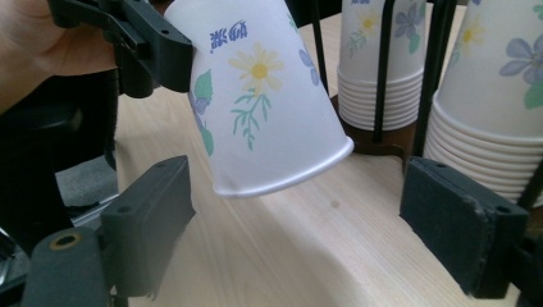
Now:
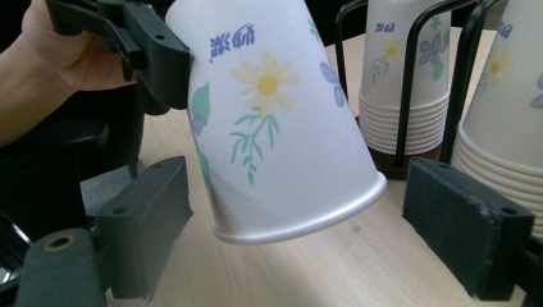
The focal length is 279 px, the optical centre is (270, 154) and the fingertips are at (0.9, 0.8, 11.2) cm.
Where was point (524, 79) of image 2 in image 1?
[494, 47]
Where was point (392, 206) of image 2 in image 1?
[371, 182]
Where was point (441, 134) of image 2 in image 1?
[417, 109]
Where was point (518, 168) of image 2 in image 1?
[486, 136]
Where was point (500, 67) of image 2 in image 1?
[471, 35]
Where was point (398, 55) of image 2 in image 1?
[375, 28]
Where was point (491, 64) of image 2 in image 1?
[463, 33]
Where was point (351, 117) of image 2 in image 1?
[325, 93]
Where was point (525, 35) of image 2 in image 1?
[496, 0]
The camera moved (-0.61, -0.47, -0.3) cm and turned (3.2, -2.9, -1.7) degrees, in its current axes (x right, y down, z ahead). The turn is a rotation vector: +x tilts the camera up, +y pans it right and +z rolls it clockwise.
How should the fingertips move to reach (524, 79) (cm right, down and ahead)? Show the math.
In image 1: (494, 47)
Lens distortion: small
With the camera's turn undone = (494, 47) rotated by (-3.2, 2.9, 1.7) degrees = (516, 67)
Parallax in y = 67 − 79 = -12 px
Pixels from centre = 67 − 154 = -87 px
Depth = (focal length × move down − pixels from centre × move ahead) / parallax = (279 × (-0.47) − (-87) × (-0.3)) / (-12) = (-131.13 − 26.1) / (-12) = -157.23 / (-12) = 13.1 cm
Right of the camera ≈ 12.1 cm
Down from the camera ≈ -3.5 cm
From the fingertips = (right, down, depth) − fingertips = (12.1, -3.5, 13.1) − (0.9, 0.8, 11.2) = (11.2, -4.3, 1.9) cm
Between the fingers? no
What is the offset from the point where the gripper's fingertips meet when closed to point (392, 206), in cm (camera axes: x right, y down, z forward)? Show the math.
In image 1: (371, 182)
Lens distortion: small
With the camera's turn undone = (371, 182) rotated by (-3.2, 2.9, 1.7) degrees = (387, 202)
Parallax in x = 387 − 392 = -5 px, too small to triangulate
Depth ≈ 20.8 cm
Right of the camera = (x − centre x) × depth / focal length = (392 − 270) × 20.8 / 279 = 9.1 cm
Down from the camera = (y − centre y) × depth / focal length = (206 − 154) × 20.8 / 279 = 3.9 cm
From the fingertips = (right, down, depth) − fingertips = (9.1, 3.9, 20.8) − (0.9, 0.8, 11.2) = (8.2, 3.1, 9.6) cm
Between the fingers? no
